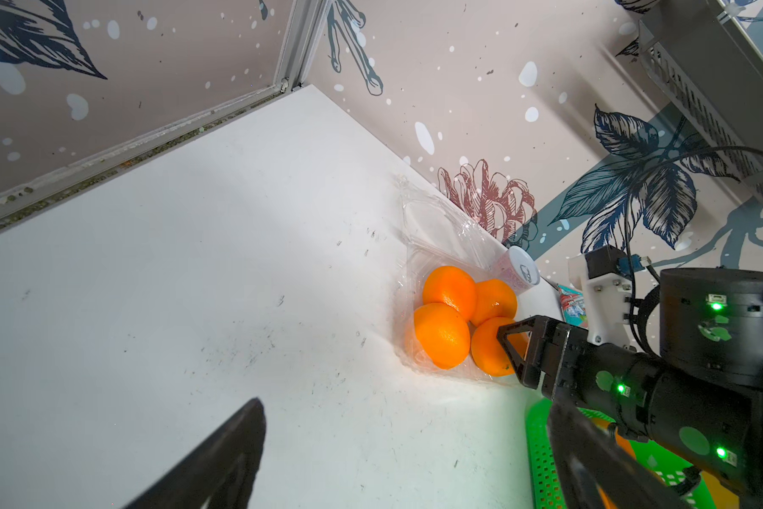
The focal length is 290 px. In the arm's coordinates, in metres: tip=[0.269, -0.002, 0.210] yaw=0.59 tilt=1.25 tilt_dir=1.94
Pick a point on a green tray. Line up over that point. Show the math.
Green tray: at (547, 493)
Going straight down, the gripper lands at: (262, 469)
Offset right in the image ~ 0.310 m
Offset up in the image ~ -0.008 m
Image right, in the arm's axes = (cos(yaw), sin(yaw)) = (cos(0.59), sin(0.59)) = (0.831, 0.556)
Image up, in the arm's axes = (-sin(yaw), cos(yaw)) = (-0.556, 0.831)
Move = offset right * image right + offset up * image up = 0.310 * (0.831, 0.556) + (-0.008) * (-0.556, 0.831) = (0.262, 0.166) m
New position = tip + move = (0.269, -0.002) + (0.262, 0.166) = (0.531, 0.164) m
Length of the move = sqrt(0.262**2 + 0.166**2) = 0.310 m
Already lined up (within 0.02 m)? 0.310 >= 0.02, so no
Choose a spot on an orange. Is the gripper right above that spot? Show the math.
Orange: at (442, 329)
Going straight down, the gripper lands at: (262, 469)
Offset right in the image ~ 0.142 m
Offset up in the image ~ 0.122 m
Image right, in the arm's axes = (cos(yaw), sin(yaw)) = (cos(0.59), sin(0.59)) = (0.831, 0.556)
Image up, in the arm's axes = (-sin(yaw), cos(yaw)) = (-0.556, 0.831)
Move = offset right * image right + offset up * image up = 0.142 * (0.831, 0.556) + 0.122 * (-0.556, 0.831) = (0.050, 0.180) m
New position = tip + move = (0.269, -0.002) + (0.050, 0.180) = (0.319, 0.178) m
Length of the move = sqrt(0.050**2 + 0.180**2) = 0.187 m
Lined up (within 0.02 m)? 0.187 >= 0.02, so no
